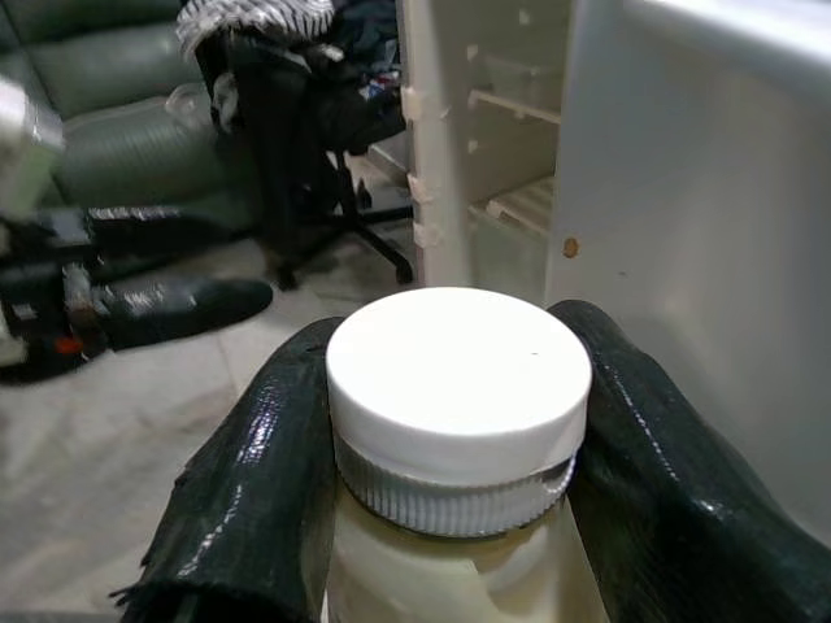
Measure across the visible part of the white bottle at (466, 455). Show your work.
True size: about 3.1 cm
Opposite edges: (337, 456), (575, 455)
Size in pixels = sqrt((575 - 337)^2 + (456 - 455)^2) = 238 px
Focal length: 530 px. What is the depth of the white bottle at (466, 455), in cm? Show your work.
Depth = focal length * true size / size in pixels = 530 * 3.1 / 238 = 6.9 cm
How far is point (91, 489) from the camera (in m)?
1.009
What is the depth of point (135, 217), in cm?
27.1
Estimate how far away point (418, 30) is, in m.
0.619
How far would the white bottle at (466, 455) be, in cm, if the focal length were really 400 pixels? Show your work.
Depth = focal length * true size / size in pixels = 400 * 3.1 / 238 = 5.2 cm
